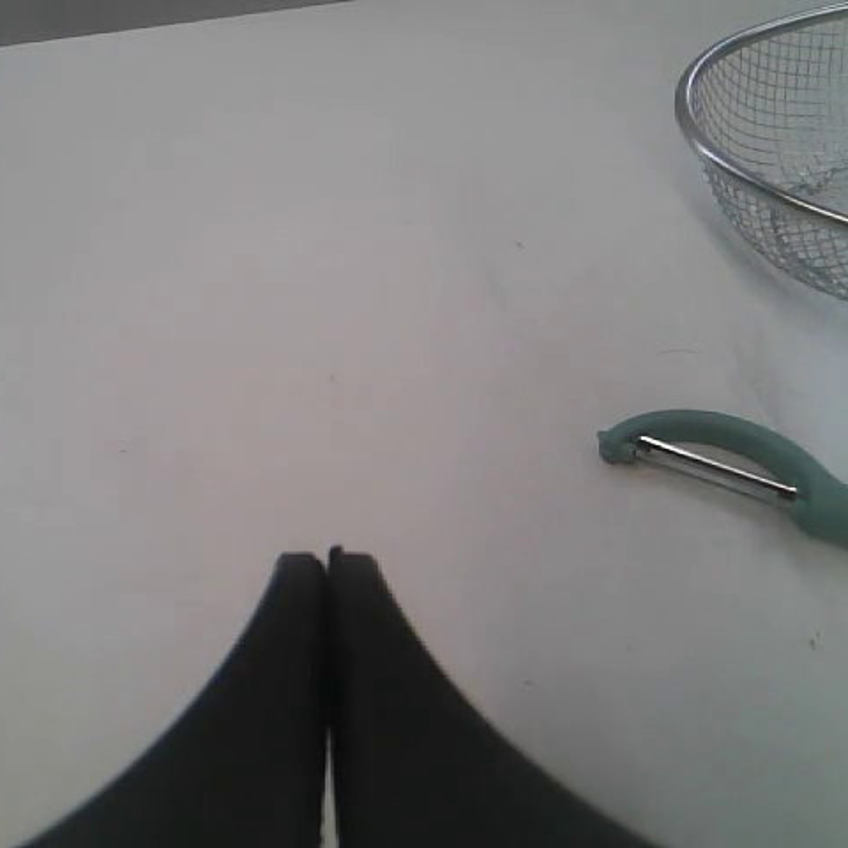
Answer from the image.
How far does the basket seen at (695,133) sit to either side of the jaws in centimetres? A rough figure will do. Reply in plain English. The left/right gap between the gripper fingers and the basket seen at (695,133) measures 15 centimetres to the right.
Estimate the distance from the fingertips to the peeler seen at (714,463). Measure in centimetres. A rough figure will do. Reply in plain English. Distance from the fingertips to the peeler seen at (714,463): 23 centimetres.
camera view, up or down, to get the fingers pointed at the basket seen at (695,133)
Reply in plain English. To be aimed dead at the basket seen at (695,133), I should move in my camera view up.
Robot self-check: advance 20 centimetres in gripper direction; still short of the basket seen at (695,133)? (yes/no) Yes
